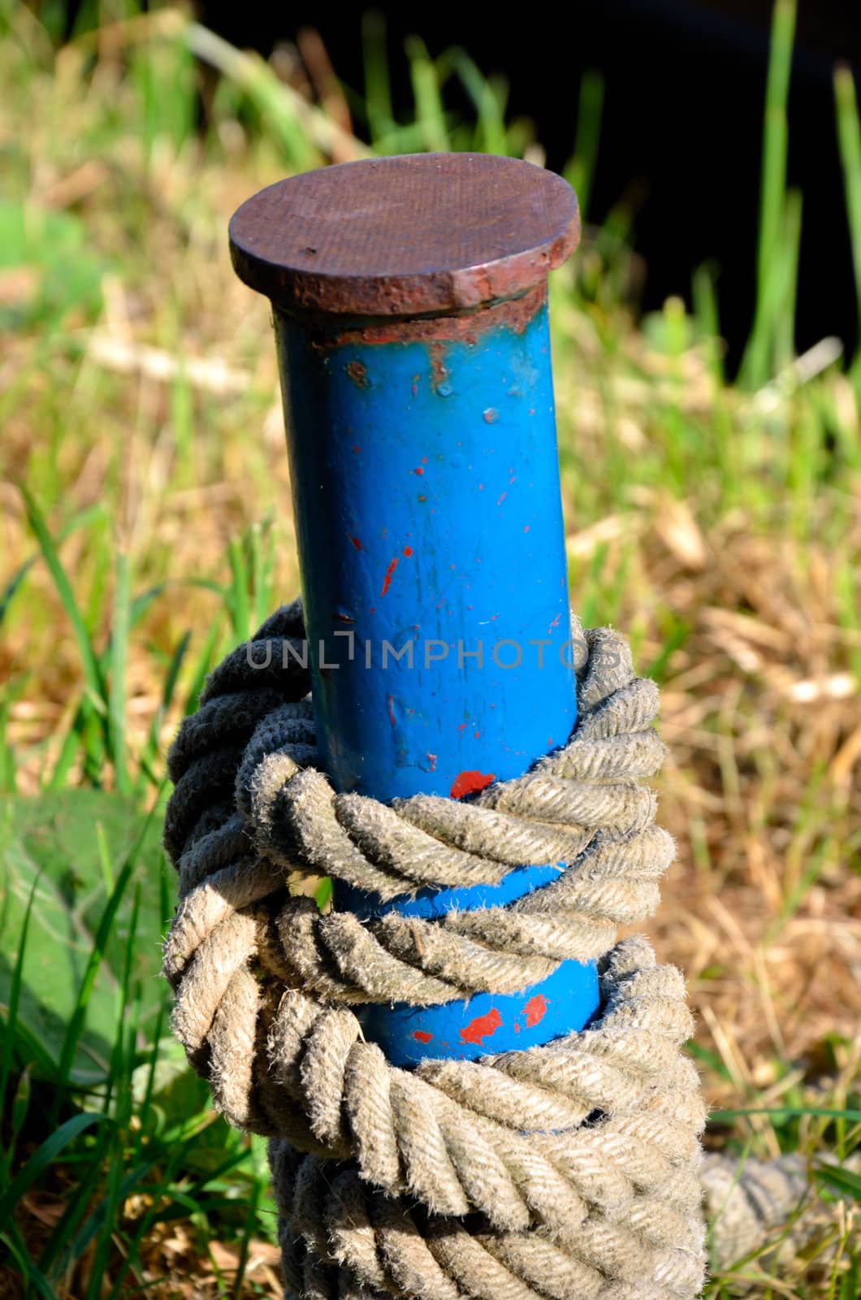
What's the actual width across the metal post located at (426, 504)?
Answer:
Around 95 mm
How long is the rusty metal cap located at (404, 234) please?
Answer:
Around 122 mm
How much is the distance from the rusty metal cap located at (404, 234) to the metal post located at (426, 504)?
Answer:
Around 95 mm
